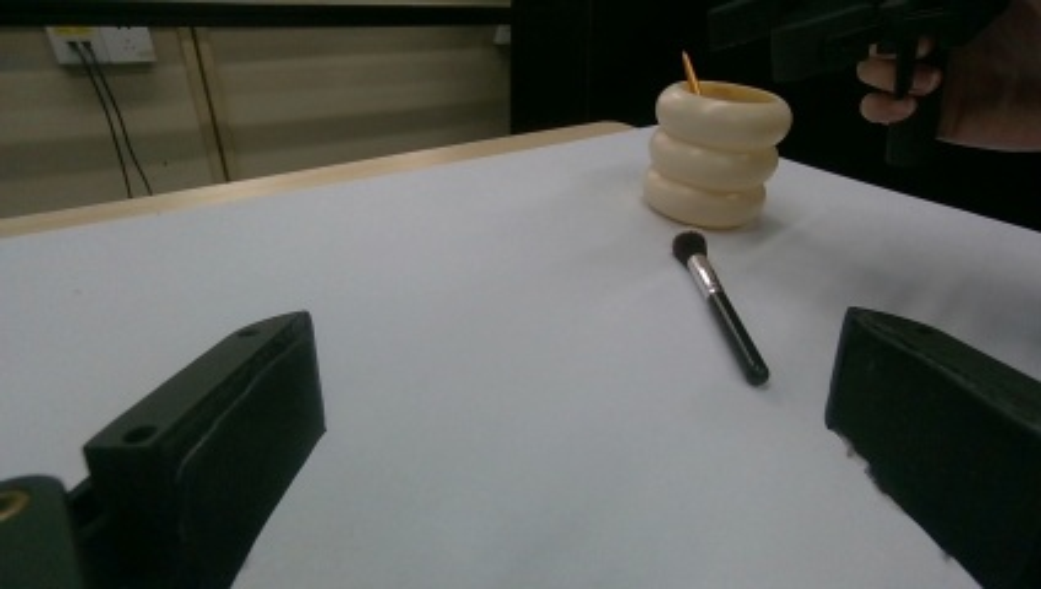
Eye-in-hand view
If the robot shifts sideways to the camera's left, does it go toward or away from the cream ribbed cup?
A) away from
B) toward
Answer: A)
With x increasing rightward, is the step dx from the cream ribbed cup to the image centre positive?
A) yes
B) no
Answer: B)
